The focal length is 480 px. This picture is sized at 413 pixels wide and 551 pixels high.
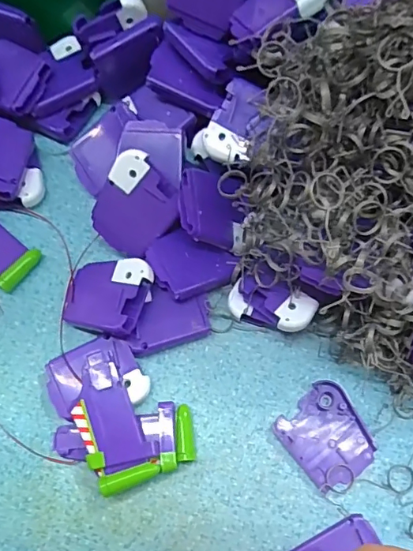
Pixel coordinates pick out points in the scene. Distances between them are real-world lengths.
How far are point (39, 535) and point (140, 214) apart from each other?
0.727ft

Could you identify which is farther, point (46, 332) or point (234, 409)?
point (46, 332)

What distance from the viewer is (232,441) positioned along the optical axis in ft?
0.999

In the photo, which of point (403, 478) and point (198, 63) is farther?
point (198, 63)

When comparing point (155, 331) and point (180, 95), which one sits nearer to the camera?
point (155, 331)

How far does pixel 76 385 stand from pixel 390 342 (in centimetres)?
20.3

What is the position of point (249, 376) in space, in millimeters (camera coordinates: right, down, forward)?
(30, 70, 323)

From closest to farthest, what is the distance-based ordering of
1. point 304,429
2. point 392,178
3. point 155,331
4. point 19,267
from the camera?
point 392,178 → point 304,429 → point 155,331 → point 19,267

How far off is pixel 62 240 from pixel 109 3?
16.2 centimetres

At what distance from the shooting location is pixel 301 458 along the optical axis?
292 millimetres

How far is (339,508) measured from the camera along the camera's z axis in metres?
0.279

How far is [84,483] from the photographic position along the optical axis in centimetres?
30.3

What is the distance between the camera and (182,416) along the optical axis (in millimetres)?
306

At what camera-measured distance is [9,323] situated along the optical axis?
0.355 metres

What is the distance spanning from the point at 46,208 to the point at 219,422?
0.211 m

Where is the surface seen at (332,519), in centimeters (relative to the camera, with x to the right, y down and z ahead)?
(8.0, 15.3, 27.6)

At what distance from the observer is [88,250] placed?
37.4 centimetres

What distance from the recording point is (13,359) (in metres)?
0.343

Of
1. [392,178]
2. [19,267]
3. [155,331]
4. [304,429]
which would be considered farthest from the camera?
[19,267]

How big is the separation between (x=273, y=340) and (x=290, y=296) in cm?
3.7

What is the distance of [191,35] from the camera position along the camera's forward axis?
37.3cm

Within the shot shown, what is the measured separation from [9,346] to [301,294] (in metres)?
0.207

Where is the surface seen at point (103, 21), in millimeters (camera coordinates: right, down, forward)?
(-69, -170, 387)
